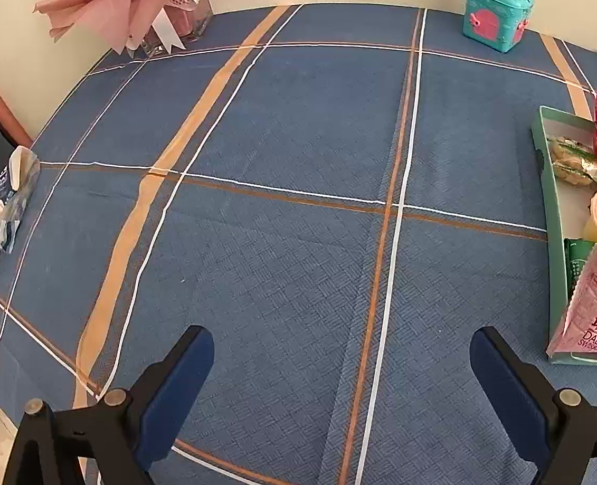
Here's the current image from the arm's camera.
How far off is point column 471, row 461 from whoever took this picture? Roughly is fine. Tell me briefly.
Maybe 15cm.
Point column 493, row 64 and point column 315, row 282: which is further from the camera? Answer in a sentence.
Point column 493, row 64 sits farther back.
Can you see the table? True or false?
True
